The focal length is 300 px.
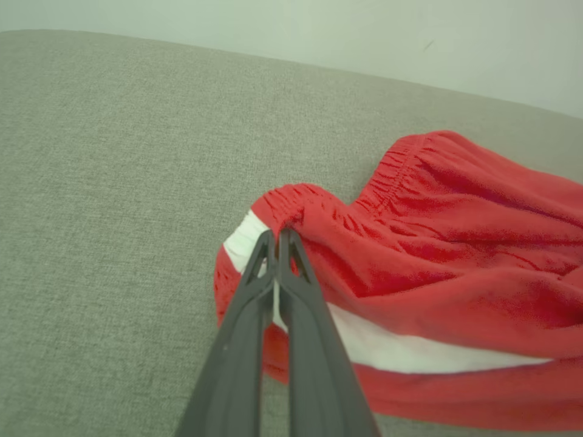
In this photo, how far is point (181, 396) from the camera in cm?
12.1

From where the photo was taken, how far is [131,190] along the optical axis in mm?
175

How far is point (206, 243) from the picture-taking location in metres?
0.16

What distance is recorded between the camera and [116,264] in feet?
0.48

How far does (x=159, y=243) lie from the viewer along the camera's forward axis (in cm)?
15.7

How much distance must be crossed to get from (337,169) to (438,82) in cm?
43.6

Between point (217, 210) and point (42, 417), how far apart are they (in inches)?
4.93

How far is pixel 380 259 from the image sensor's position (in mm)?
131

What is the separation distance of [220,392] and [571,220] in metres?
0.25

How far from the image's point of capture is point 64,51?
0.28 m

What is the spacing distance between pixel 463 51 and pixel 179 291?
0.58 metres

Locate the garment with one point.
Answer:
(461, 272)

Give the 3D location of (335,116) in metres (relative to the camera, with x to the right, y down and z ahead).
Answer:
(0.039, -0.090, 0.267)

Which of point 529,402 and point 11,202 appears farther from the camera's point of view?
point 11,202

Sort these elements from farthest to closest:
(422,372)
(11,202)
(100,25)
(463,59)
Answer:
(463,59) > (100,25) > (11,202) > (422,372)

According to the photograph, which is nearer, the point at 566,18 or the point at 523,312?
the point at 523,312

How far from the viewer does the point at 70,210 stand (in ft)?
0.52

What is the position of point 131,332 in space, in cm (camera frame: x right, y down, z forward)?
(-7.5, 5.4, 13.0)
